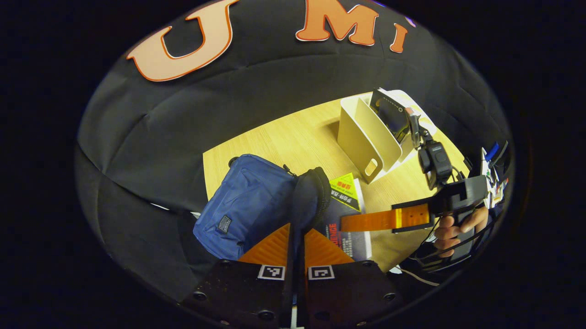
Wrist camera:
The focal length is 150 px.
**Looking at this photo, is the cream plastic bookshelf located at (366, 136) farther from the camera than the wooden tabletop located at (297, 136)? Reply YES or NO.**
NO

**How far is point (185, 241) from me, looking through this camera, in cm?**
40.6 cm

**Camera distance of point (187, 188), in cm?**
57.2 cm

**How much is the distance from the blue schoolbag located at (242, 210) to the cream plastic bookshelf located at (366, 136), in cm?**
39.2 cm

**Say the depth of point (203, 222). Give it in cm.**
32.4 cm

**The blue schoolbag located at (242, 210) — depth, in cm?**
35.3 cm

